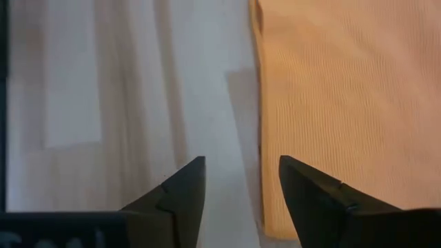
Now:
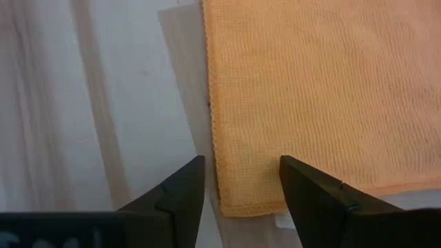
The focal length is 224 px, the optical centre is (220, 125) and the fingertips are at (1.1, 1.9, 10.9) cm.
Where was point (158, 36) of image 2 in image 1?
[224, 93]
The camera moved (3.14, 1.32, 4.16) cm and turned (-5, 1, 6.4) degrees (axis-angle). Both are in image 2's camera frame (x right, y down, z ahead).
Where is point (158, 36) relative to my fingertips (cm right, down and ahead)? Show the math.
Match in image 1: (224, 93)
Lens distortion: small
With the camera's turn undone = (224, 93) rotated by (5, -1, -6.4) degrees = (215, 73)
Parallax in x = 215 - 158 = 57 px
Pixels from centre = 215 - 220 = -5 px
Depth = (focal length · move right - pixels from centre · move ahead) / parallax = (224 · 3.14 - (-5) · 4.16) / 57 = (703.36 - (-20.8)) / 57 = 724.16 / 57 = 12.7 cm
Right of the camera = (x - centre x) · depth / focal length = (158 - 220) · 12.7 / 224 = -3.5 cm
Down from the camera = (y - centre y) · depth / focal length = (36 - 125) · 12.7 / 224 = -5.0 cm
Offset = (right, down, depth) - fingertips = (-3.5, -5.0, 12.7) - (1.1, 1.9, 10.9) = (-4.6, -6.9, 1.8) cm
Would closing now pinch that exact spot? no
